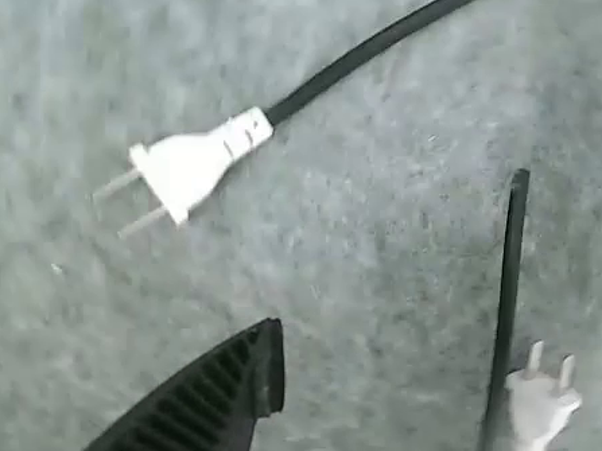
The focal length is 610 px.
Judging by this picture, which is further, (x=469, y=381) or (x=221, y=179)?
(x=469, y=381)

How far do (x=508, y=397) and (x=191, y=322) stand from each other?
0.12 metres

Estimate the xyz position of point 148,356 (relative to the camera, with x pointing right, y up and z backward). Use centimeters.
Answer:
(-4.9, -4.2, -19.7)

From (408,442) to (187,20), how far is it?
6.48 inches

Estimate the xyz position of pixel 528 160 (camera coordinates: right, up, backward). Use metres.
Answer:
(0.077, 0.022, -0.203)

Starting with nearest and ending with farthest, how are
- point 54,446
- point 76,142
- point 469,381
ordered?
1. point 76,142
2. point 54,446
3. point 469,381

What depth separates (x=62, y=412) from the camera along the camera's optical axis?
196 mm

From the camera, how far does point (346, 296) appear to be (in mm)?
204

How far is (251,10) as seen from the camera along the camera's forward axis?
0.17 meters

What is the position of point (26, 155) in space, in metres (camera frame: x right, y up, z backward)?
(-0.077, 0.019, -0.176)

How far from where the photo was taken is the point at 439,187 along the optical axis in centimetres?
20.0

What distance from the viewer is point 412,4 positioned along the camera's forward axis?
0.18 metres

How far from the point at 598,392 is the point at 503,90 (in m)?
0.13

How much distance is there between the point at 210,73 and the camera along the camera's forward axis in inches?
7.01

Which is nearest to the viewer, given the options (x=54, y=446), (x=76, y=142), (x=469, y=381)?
(x=76, y=142)

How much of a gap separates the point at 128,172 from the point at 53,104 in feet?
0.09

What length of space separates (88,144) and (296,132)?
0.197 feet

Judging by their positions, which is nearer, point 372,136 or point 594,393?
point 372,136

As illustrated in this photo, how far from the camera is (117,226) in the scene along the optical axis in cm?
18.5

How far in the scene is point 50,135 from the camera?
175 millimetres

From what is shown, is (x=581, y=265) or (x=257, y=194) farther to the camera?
(x=581, y=265)

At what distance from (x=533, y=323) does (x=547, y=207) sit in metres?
0.04

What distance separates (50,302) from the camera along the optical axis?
187mm
